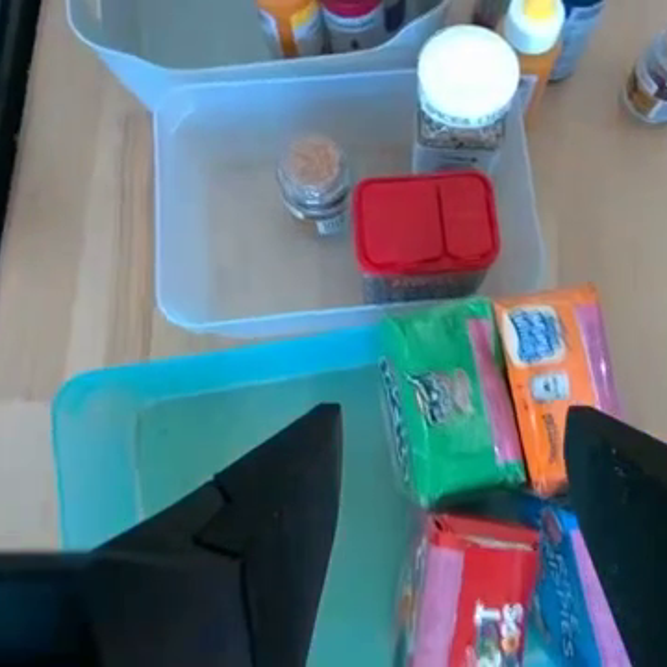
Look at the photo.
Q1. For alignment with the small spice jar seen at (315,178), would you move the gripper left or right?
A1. Left

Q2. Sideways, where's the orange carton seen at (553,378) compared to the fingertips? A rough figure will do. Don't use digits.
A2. Forty-three millimetres right

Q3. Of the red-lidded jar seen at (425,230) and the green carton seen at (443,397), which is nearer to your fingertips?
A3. The green carton

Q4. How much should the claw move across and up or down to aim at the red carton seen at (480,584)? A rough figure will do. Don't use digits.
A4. Sixteen millimetres right; ninety-six millimetres down

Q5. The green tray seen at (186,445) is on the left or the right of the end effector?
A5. Left

